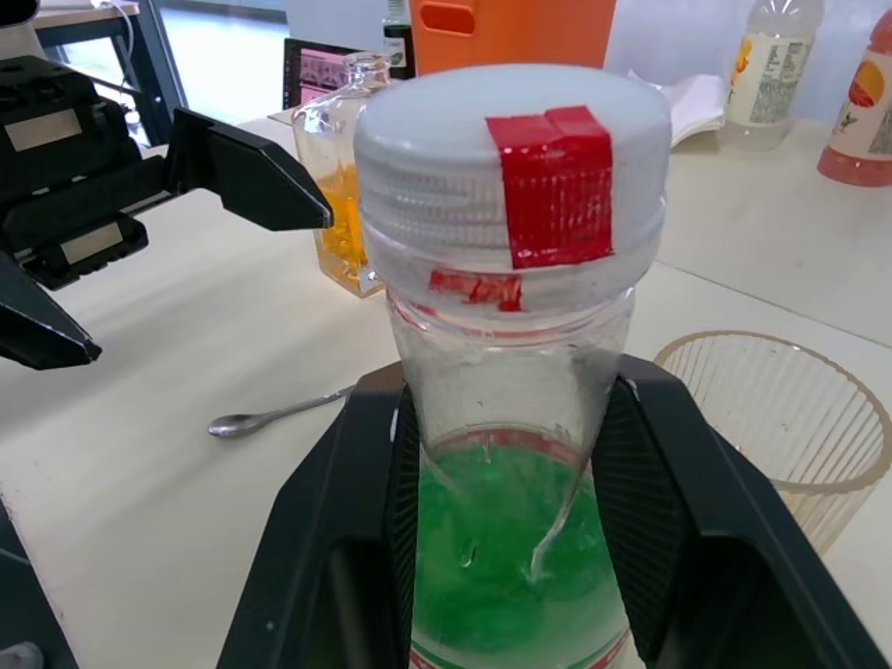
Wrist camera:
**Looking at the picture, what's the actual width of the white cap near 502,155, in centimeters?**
around 3.4 cm

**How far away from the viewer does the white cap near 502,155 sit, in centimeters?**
around 5.3 cm

